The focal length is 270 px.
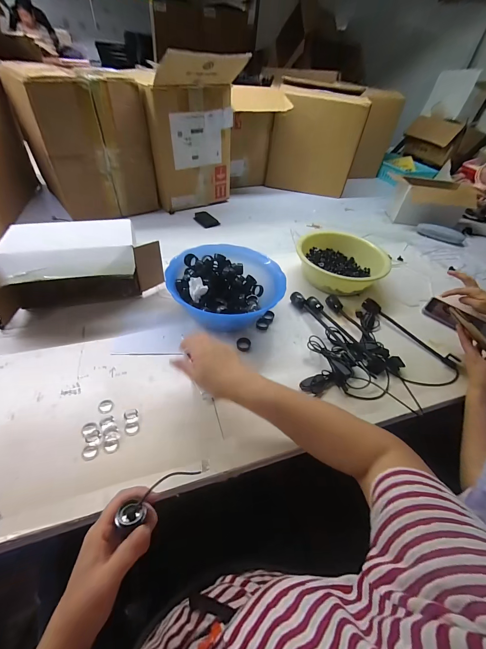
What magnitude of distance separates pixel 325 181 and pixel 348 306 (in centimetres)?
83.6

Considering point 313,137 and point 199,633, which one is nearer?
point 199,633

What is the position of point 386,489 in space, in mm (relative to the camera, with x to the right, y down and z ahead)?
(155, 178, 296)

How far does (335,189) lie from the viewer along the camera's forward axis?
1.244 m

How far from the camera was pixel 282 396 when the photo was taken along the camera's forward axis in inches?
14.82

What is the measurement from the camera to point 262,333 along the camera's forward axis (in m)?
0.592

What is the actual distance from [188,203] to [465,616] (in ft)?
3.516

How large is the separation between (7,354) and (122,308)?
0.215 m

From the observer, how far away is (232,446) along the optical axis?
1.377ft

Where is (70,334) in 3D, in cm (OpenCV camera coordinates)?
(-34.1, 1.9, 54.2)

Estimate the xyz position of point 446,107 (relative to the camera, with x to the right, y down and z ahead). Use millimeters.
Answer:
(1059, -1130, 1426)

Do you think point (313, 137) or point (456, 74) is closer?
point (313, 137)

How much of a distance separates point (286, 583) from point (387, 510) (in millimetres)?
126

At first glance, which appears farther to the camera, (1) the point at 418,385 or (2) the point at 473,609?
(1) the point at 418,385

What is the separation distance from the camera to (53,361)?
49.6 centimetres

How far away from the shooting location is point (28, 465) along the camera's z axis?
37.5cm

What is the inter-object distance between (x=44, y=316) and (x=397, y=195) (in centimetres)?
123.1

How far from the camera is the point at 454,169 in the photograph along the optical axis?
55.21 inches

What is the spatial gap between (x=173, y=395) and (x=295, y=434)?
0.698 ft

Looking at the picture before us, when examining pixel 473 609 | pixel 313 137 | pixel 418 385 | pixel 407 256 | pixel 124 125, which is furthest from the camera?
pixel 313 137

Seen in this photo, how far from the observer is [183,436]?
428mm

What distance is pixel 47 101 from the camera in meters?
0.647

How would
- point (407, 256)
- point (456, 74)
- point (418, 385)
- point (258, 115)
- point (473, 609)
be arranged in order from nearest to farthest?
point (473, 609), point (418, 385), point (407, 256), point (258, 115), point (456, 74)
